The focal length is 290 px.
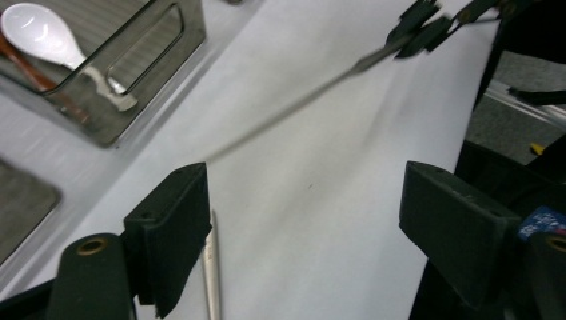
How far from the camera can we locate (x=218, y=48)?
0.286 metres

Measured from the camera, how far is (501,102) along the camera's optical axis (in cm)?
108.4

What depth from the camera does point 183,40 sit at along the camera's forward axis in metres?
0.254

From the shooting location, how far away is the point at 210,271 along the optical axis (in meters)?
0.206

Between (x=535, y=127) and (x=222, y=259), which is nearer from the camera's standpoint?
(x=222, y=259)

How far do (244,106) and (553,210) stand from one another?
0.984 feet

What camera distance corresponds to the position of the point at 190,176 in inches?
3.53

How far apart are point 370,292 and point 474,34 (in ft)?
1.035

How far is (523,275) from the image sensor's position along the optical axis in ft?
0.204

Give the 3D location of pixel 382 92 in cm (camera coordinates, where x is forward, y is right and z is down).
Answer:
(28.6, 9.8, -6.7)

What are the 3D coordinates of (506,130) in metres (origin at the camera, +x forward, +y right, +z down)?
(1.040, 0.810, -0.111)

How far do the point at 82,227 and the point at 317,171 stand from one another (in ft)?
0.602

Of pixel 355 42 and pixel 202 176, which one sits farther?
pixel 355 42

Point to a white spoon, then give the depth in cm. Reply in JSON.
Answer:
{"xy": [40, 34], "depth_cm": 24.8}

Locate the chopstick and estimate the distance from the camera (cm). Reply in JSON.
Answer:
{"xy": [294, 103], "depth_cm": 27.0}

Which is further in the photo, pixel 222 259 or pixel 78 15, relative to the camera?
pixel 78 15

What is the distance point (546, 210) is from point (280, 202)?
0.249 m

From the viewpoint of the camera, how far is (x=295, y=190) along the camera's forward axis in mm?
238

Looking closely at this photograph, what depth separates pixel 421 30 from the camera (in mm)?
199
